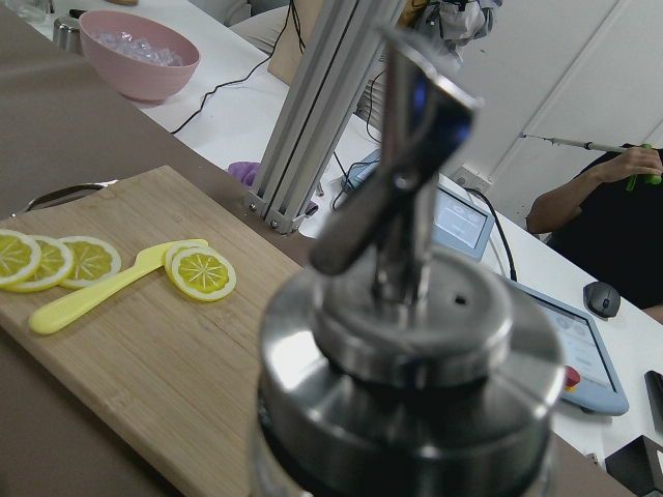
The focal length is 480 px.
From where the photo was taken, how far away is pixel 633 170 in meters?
1.165

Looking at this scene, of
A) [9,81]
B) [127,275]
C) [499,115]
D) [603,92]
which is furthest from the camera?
[499,115]

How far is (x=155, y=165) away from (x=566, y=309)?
0.718m

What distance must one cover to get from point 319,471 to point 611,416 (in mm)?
759

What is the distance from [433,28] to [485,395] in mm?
1541

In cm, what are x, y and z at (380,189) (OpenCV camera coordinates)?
(1.3, -1.5, 12.7)

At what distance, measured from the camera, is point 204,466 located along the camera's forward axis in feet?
1.031

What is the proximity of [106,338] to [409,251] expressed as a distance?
295 millimetres

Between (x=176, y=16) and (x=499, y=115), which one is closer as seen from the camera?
(x=176, y=16)

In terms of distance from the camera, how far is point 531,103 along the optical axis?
209.9 cm

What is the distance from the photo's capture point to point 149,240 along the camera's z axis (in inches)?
17.35

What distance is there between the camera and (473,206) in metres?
1.015

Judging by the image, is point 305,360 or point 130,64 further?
point 130,64

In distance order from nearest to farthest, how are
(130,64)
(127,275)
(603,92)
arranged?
(127,275), (130,64), (603,92)

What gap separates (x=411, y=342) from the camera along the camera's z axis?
13.0cm

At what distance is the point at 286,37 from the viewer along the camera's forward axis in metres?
1.128

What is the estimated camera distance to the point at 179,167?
22.22 inches

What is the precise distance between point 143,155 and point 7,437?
1.130 feet

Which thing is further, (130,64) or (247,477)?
(130,64)

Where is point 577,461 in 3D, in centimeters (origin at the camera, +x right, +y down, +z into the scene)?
(24.7, 21.6, 48.2)

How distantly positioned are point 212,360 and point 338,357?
263 mm

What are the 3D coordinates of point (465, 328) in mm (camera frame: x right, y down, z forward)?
(37, 23, 134)

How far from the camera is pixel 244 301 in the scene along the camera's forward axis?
0.433 m
